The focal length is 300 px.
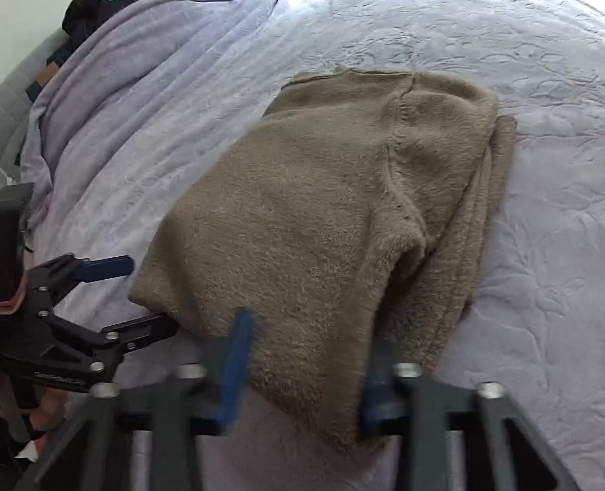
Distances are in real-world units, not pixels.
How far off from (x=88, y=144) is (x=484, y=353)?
755mm

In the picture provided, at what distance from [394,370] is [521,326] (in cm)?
7.5

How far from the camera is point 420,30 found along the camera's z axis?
290mm

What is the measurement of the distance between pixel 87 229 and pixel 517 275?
50.4cm

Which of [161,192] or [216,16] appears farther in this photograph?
[216,16]

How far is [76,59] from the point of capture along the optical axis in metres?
0.505

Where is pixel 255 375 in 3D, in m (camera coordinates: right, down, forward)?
(-0.018, 0.051, 0.106)

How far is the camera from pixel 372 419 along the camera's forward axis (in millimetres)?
65

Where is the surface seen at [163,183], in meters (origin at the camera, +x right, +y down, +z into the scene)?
(-0.166, -0.074, 0.321)

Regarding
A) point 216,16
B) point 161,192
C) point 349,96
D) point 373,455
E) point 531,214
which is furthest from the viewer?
point 216,16

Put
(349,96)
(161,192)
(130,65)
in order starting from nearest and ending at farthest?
(349,96)
(161,192)
(130,65)

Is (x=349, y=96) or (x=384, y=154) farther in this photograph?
(x=349, y=96)

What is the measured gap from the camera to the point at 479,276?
4.98 inches

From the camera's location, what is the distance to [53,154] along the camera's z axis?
0.544m

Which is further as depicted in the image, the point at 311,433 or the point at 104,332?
the point at 104,332

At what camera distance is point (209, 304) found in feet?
0.436

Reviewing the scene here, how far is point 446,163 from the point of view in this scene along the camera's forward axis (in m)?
0.126

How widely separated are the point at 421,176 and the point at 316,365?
0.315 ft

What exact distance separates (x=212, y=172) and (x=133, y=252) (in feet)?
0.439

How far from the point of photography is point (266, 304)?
4.82 inches

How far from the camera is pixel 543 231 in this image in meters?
0.120

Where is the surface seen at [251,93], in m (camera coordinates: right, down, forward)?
(-0.071, -0.215, 0.372)

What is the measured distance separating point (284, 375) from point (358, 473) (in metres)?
0.056
